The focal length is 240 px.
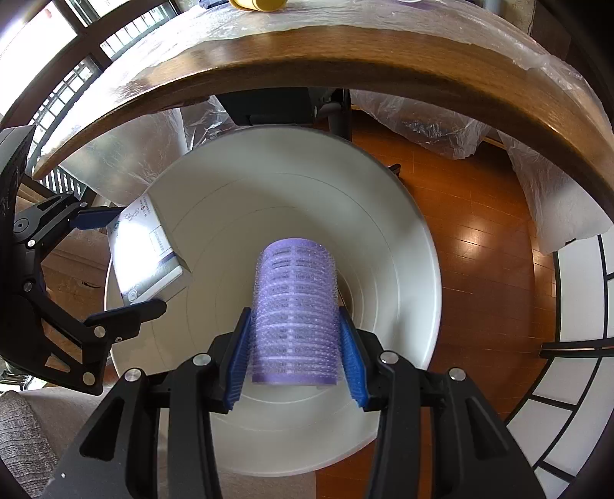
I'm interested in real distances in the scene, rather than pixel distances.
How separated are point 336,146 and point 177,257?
0.433 feet

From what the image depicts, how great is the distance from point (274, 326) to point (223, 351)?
2.4cm

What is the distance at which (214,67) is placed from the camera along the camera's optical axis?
0.07 m

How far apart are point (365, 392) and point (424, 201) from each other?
1.01 metres

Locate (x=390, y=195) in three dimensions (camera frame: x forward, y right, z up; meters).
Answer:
(0.143, 0.061, 0.042)

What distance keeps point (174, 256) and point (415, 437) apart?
142 millimetres

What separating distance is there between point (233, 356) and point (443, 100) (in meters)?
0.12

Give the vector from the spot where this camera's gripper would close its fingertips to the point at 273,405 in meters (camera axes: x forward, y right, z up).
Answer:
(0.084, -0.026, -0.117)

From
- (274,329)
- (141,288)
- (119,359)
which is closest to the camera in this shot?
(274,329)

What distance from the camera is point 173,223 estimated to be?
22.3 centimetres

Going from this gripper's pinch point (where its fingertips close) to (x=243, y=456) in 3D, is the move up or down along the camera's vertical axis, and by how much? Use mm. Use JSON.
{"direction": "down", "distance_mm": 117}

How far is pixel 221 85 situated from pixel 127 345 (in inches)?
8.20

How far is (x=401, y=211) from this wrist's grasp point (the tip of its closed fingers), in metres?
0.10

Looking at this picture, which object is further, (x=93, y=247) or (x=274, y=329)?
(x=93, y=247)

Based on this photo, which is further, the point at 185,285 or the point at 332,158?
the point at 332,158

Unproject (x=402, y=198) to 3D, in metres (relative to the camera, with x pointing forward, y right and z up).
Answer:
(0.134, 0.066, 0.038)

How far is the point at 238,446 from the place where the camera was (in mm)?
145

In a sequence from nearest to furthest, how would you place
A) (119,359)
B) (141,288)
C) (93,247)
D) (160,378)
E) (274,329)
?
(160,378) < (274,329) < (141,288) < (119,359) < (93,247)

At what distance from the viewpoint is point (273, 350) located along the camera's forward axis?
0.09 metres

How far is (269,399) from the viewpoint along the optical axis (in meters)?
0.23

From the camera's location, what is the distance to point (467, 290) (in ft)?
2.49

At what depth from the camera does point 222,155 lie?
0.662 feet

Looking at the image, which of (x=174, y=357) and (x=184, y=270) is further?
(x=174, y=357)

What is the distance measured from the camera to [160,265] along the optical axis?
124 mm

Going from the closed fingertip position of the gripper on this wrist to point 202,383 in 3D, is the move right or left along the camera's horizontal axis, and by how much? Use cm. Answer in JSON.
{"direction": "left", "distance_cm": 3.1}

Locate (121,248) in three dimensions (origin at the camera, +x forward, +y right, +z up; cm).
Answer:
(13.1, -12.1, 0.7)

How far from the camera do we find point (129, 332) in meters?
0.10
